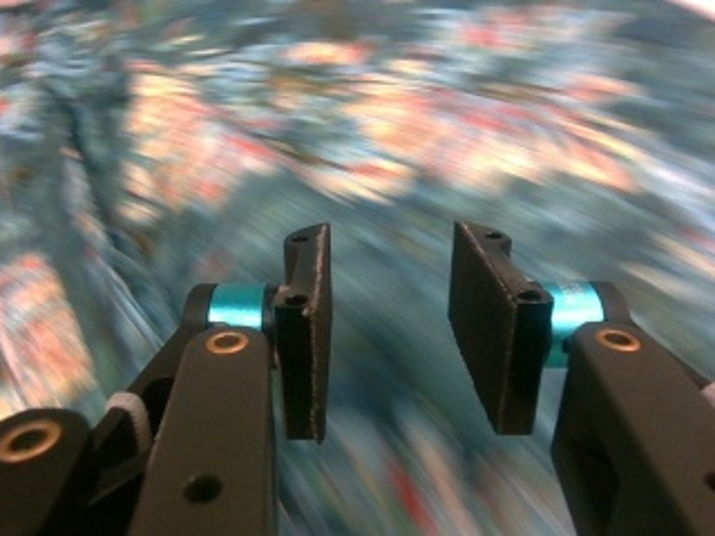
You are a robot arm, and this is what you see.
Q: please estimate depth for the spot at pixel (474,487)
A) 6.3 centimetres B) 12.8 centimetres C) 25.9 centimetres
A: B
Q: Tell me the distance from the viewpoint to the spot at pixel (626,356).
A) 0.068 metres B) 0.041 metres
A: A
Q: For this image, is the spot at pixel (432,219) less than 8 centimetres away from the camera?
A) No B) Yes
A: A
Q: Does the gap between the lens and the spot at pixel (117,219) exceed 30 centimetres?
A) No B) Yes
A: A
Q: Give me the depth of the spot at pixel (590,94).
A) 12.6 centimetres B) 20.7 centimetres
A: B
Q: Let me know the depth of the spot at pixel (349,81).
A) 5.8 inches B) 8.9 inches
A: B
